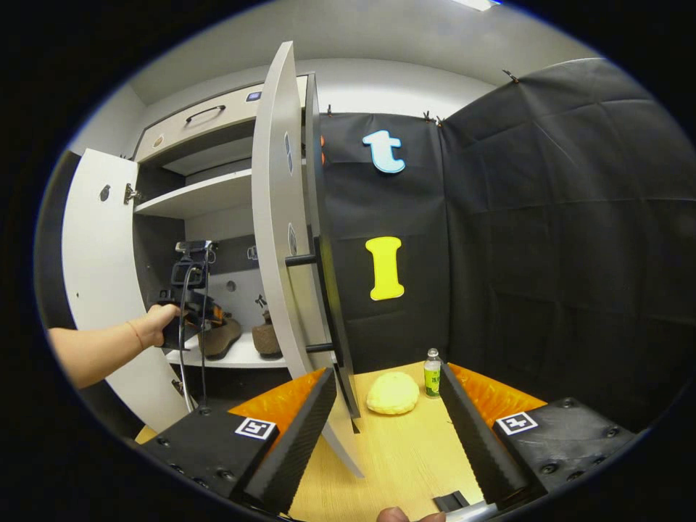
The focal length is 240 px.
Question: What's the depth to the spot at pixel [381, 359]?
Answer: ~109.7 cm

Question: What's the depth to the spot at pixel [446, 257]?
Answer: ~111.3 cm

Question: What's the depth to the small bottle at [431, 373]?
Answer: ~60.6 cm

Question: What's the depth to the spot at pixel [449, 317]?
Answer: ~113.4 cm

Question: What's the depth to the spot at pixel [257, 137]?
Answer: ~16.5 cm

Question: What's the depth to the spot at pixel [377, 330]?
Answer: ~108.9 cm

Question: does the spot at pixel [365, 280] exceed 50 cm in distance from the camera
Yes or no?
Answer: Yes

